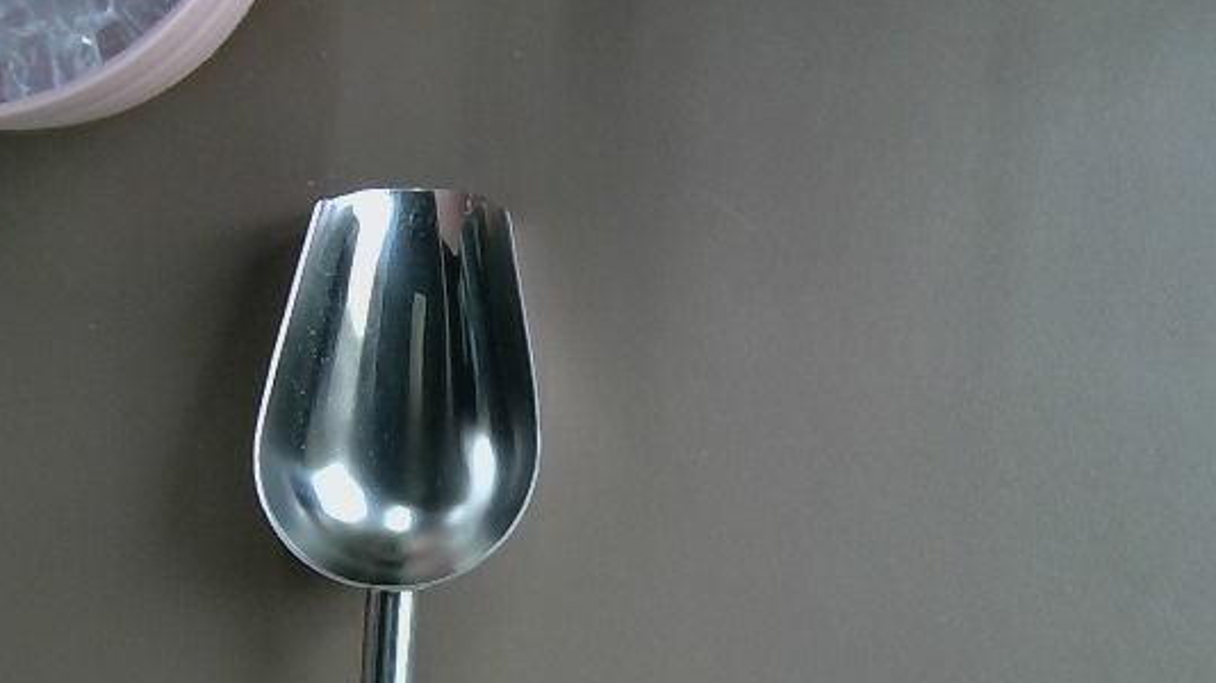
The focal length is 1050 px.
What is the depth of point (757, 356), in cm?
38.7
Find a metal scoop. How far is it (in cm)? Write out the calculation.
Pixel: (397, 440)
Endpoints: (276, 531), (508, 531)
Apparent span = 508 - 276 = 232 px
Real span ~ 7.8 cm
Distance from the camera = focal length * real span / apparent span = 1050 * 7.8 / 232 = 35.3 cm
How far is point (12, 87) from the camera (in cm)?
32.6
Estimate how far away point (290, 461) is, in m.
0.36
